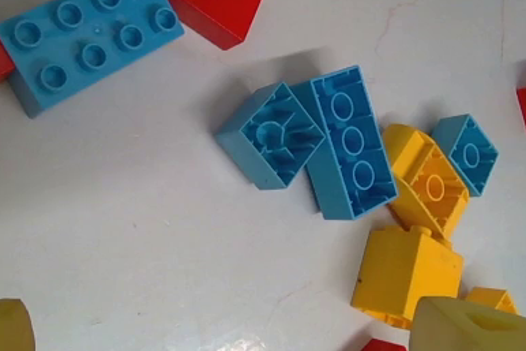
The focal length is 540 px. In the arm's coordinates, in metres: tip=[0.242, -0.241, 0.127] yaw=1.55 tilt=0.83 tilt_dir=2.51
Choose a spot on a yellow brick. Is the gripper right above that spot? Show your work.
Yellow brick: at (406, 267)
Going straight down, the gripper lands at: (52, 284)
Error right in the image ≈ 0.149 m
Error up in the image ≈ 0.001 m
Image right, in the arm's axes = (cos(yaw), sin(yaw)) = (cos(1.55), sin(1.55)) = (0.021, 1.000)
Image up, in the arm's axes = (-sin(yaw), cos(yaw)) = (-1.000, 0.021)
Move = error right × image right + error up × image up = 0.149 × (0.021, 1.000) + 0.001 × (-1.000, 0.021) = (0.002, 0.149) m
Target = tip + move = (0.242, -0.241) + (0.002, 0.149) = (0.244, -0.092) m
Length of the move = √(0.002² + 0.149²) = 0.149 m
Lined up (within 0.02 m)? 0.149 ≥ 0.02, so no
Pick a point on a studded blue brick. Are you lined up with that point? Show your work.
Studded blue brick: at (76, 38)
Going straight down, the gripper lands at: (52, 284)
Error right in the image ≈ -0.001 m
Error up in the image ≈ 0.082 m
Image right, in the arm's axes = (cos(yaw), sin(yaw)) = (cos(1.55), sin(1.55)) = (0.021, 1.000)
Image up, in the arm's axes = (-sin(yaw), cos(yaw)) = (-1.000, 0.021)
Move = error right × image right + error up × image up = -0.001 × (0.021, 1.000) + 0.082 × (-1.000, 0.021) = (-0.082, 0.001) m
Target = tip + move = (0.242, -0.241) + (-0.082, 0.001) = (0.160, -0.240) m
Length of the move = √((-0.082)² + 0.001²) = 0.082 m
Lined up (within 0.02 m)? 0.082 ≥ 0.02, so no
